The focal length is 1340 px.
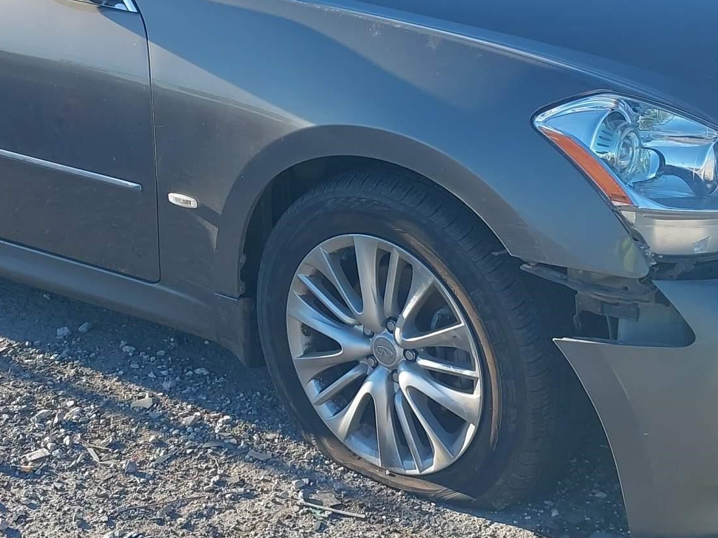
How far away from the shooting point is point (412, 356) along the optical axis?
3168 millimetres

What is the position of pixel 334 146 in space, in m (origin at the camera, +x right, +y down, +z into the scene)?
(-0.06, -0.28, 3.07)

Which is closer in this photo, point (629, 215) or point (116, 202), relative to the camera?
point (629, 215)

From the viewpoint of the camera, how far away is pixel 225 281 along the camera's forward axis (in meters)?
3.45

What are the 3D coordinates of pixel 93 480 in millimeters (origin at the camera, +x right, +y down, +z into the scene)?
(-683, 544, 3437)

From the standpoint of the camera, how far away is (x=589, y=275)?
2804 millimetres

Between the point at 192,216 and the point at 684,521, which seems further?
the point at 192,216

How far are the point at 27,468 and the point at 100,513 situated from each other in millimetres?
319

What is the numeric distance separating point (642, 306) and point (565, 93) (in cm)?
48

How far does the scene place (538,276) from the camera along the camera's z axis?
9.54 ft

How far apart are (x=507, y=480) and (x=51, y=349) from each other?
168 centimetres

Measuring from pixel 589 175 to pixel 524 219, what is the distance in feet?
0.53

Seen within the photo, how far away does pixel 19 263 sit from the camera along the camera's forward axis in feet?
12.9

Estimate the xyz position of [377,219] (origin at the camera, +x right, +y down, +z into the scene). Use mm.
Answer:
(41, -115, 3060)

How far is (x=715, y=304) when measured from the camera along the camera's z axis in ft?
8.91

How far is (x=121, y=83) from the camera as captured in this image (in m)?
3.44

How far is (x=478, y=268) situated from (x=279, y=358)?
71cm

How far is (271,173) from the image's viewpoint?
10.6 ft

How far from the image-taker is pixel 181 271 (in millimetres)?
3528

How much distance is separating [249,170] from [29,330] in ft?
4.49
